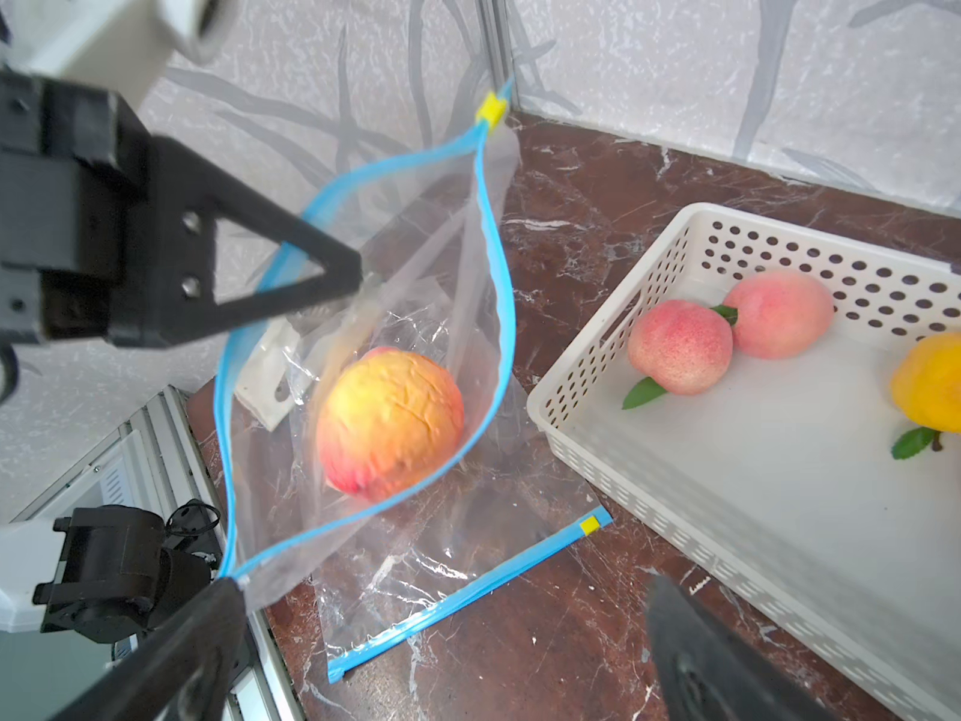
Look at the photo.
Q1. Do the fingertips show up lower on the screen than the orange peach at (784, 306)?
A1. Yes

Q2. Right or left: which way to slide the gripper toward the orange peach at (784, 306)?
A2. Right

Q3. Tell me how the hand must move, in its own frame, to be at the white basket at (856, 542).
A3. Right: 11.4 inches; down: 5.6 inches; forward: 5.6 inches

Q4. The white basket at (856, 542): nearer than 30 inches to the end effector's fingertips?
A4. Yes

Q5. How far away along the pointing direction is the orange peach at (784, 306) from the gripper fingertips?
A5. ~9.6 inches

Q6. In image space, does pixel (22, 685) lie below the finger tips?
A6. Yes

